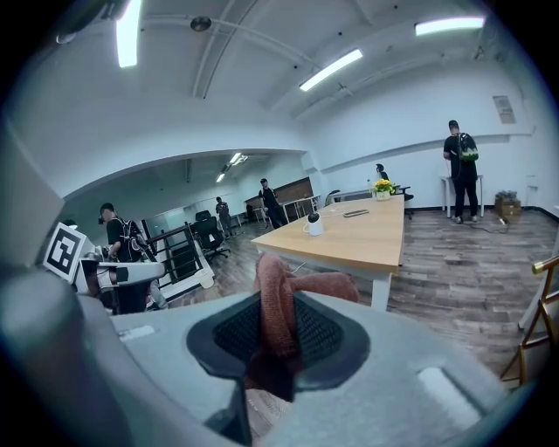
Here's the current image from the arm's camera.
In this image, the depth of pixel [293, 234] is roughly 0.78 m.
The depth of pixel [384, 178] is 2.15 m.
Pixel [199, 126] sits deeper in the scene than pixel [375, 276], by 1.48 m.
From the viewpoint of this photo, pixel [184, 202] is 4.85 m away.
